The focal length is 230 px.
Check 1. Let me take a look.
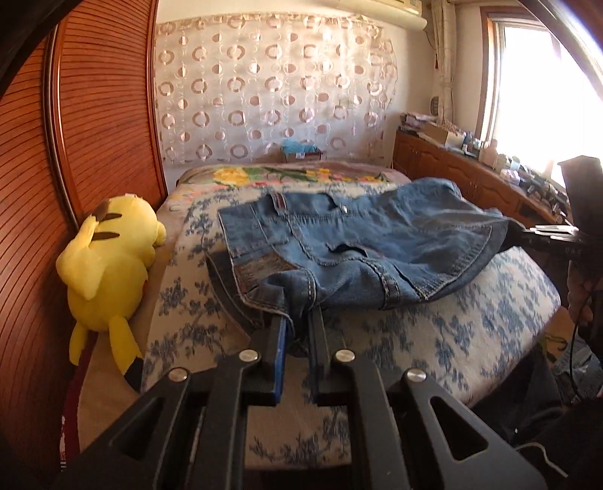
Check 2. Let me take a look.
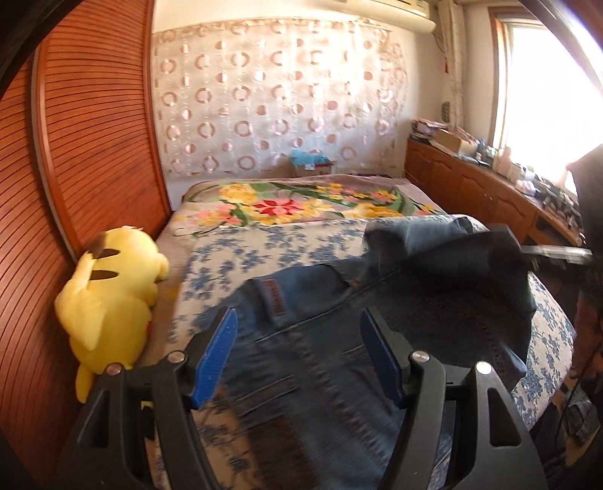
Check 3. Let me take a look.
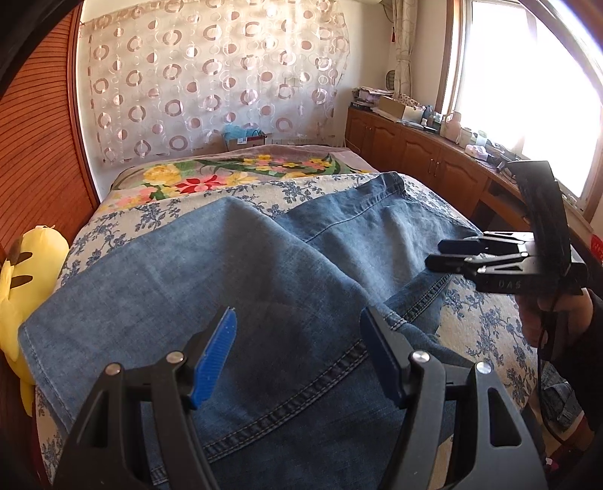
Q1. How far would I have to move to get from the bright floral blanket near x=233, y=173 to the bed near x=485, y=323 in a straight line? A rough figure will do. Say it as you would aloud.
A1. One hundred eleven centimetres.

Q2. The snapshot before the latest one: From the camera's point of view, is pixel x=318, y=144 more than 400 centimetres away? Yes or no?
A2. No.

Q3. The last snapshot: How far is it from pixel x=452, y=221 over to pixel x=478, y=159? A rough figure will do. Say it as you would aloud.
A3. One hundred twenty-one centimetres.

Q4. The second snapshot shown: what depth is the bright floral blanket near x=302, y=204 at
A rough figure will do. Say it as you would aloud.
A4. One hundred sixteen centimetres.

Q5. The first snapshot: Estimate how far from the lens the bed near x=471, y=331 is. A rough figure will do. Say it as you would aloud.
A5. Twenty-one centimetres.

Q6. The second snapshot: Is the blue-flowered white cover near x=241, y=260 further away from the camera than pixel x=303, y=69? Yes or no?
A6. No.

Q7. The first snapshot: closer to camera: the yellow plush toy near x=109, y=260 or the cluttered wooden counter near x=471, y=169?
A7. The yellow plush toy.

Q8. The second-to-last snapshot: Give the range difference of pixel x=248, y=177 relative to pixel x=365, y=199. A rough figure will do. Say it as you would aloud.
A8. Eighty centimetres.

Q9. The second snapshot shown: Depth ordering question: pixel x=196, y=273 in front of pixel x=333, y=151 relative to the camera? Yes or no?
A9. Yes.

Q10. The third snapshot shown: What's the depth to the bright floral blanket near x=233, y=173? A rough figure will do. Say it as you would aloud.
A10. One hundred five centimetres.

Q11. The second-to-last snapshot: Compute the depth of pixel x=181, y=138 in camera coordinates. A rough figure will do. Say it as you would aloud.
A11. One hundred sixty-eight centimetres.

